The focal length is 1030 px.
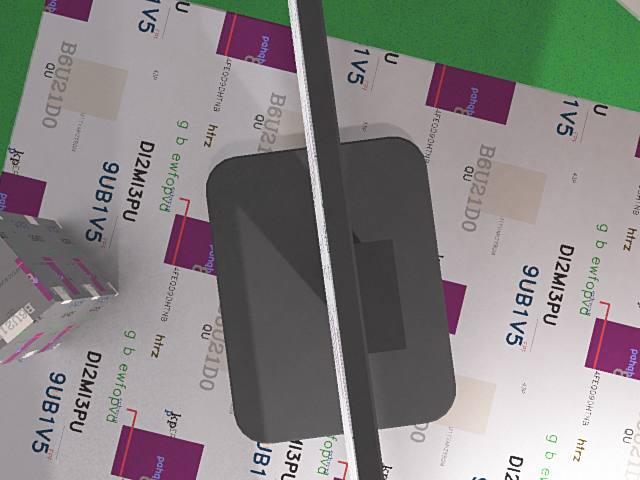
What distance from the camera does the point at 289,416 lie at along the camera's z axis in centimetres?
77.8

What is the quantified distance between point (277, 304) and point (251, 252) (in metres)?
0.044

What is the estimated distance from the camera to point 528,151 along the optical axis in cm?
79.4

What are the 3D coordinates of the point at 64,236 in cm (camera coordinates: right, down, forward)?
(-19.2, -0.3, 77.2)

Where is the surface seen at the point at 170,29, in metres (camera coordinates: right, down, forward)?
(-0.116, -0.163, 0.795)

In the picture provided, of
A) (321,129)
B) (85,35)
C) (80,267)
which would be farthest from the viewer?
(85,35)

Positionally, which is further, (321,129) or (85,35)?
(85,35)

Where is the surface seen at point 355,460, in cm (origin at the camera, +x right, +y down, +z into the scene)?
(1.2, 7.2, 33.4)

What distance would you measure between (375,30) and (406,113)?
879mm

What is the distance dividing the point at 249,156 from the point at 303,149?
0.136ft

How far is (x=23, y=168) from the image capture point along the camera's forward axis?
0.792m

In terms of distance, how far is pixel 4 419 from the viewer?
78.7 centimetres

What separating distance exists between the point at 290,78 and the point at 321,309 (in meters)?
0.180

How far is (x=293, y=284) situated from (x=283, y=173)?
0.085 m

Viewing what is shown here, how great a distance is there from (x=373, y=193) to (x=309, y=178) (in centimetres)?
5.0

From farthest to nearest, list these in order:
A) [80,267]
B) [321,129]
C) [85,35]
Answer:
[85,35]
[80,267]
[321,129]

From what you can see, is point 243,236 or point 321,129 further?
point 243,236

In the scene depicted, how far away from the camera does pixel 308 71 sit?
0.328 meters

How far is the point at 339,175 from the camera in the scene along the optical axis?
327 millimetres

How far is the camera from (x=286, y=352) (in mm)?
779

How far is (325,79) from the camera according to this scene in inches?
12.91

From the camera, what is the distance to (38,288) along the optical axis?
0.604 m
